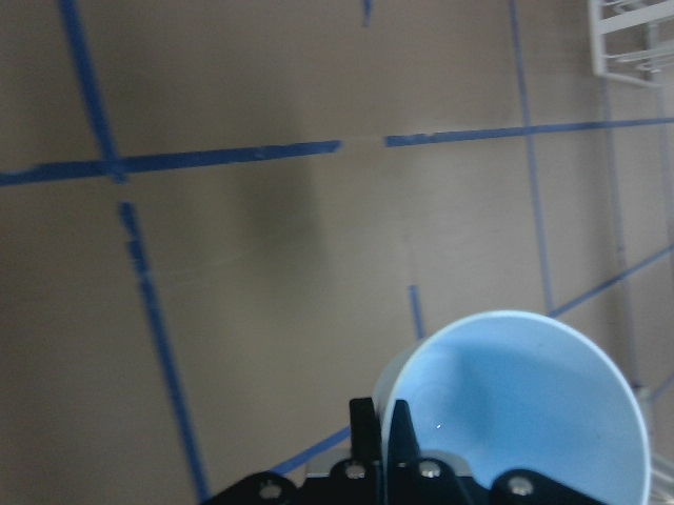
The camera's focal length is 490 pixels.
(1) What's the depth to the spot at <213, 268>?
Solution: 34.1 cm
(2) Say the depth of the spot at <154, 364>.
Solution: 31.8 cm
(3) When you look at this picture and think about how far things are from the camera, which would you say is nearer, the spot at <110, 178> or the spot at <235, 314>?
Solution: the spot at <110, 178>
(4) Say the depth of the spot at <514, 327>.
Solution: 18.2 cm
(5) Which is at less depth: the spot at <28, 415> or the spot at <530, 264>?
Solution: the spot at <28, 415>
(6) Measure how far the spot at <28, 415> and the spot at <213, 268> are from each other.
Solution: 13.5 cm
